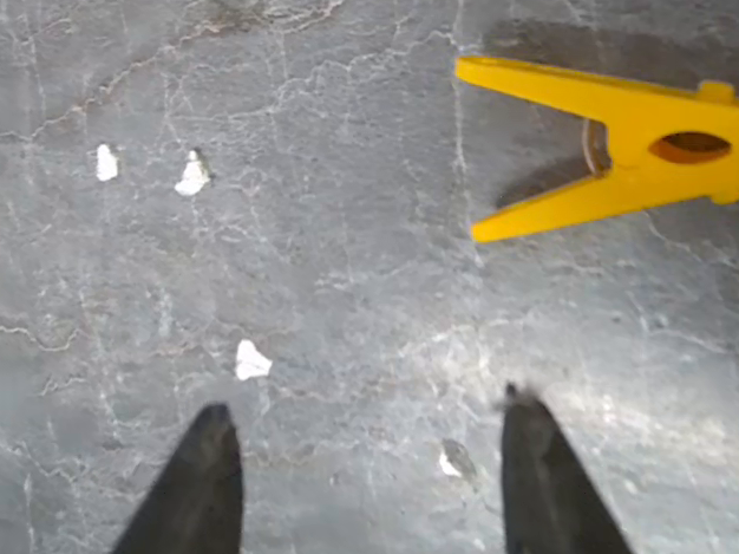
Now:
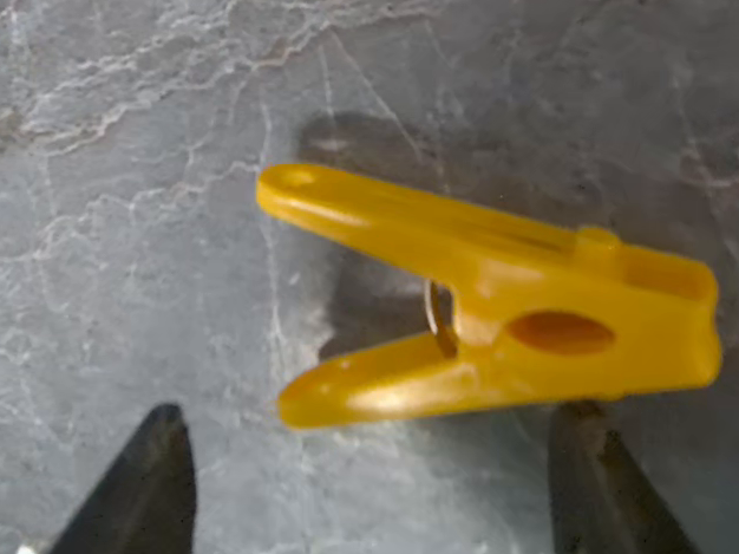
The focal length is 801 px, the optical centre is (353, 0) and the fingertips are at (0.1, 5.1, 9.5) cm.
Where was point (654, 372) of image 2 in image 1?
out of view
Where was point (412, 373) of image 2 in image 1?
[569, 186]
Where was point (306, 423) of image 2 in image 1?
[480, 229]
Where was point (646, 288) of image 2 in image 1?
out of view
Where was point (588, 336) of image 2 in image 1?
[710, 148]
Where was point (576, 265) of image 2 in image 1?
[701, 100]
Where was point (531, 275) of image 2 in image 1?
[666, 109]
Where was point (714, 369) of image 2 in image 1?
out of view
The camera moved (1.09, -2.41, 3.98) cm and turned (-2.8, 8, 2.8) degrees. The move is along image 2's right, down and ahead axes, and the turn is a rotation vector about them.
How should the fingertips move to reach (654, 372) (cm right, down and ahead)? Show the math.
Match in image 1: out of view, so can't triangulate
Estimated depth ≈ 8.5 cm
Right of the camera ≈ 3.2 cm
Down from the camera ≈ 3.7 cm
From the fingertips = (right, down, depth) − fingertips = (3.2, 3.7, 8.5) − (0.1, 5.1, 9.5) = (3.1, -1.4, -1.0) cm
Is that point where the fingertips would close? maybe
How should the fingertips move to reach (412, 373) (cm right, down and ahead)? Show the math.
Match in image 1: (569, 186)
Lens distortion: small
With the camera's turn undone = (569, 186) rotated by (2.8, -8, -2.8) degrees = (459, 133)
Parallax in y = 133 − 373 = -240 px
Pixels from centre = 133 − 0 = 133 px
Depth = (focal length × move down − pixels from centre × move ahead) ÷ parallax = (801 × (-2.41) − 133 × 3.98) ÷ (-240) = (-1930.41 − 529.34) ÷ (-240) = -2459.75 ÷ (-240) = 10.2 cm
Right of the camera ≈ 0.8 cm
Down from the camera ≈ 4.4 cm
From the fingertips = (right, down, depth) − fingertips = (0.8, 4.4, 10.2) − (0.1, 5.1, 9.5) = (0.7, -0.7, 0.7) cm
Is that point where the fingertips would close? maybe
